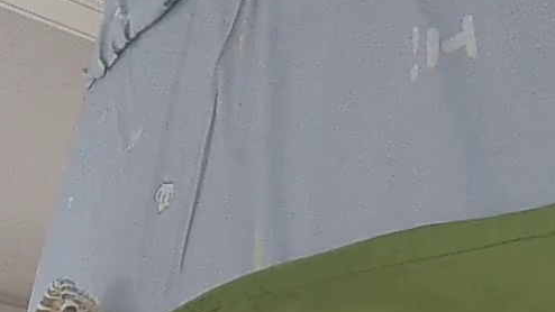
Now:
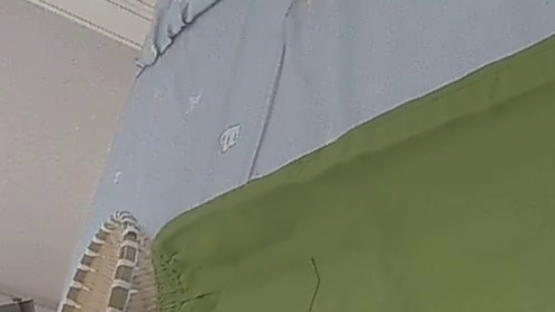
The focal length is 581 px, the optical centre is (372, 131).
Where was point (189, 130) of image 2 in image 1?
[129, 173]
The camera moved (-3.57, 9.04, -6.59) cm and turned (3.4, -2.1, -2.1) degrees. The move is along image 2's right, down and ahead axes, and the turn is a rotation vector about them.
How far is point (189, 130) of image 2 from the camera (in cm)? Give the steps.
In image 1: (129, 173)
Lens distortion: too large to triangulate
Depth ≈ 81.5 cm
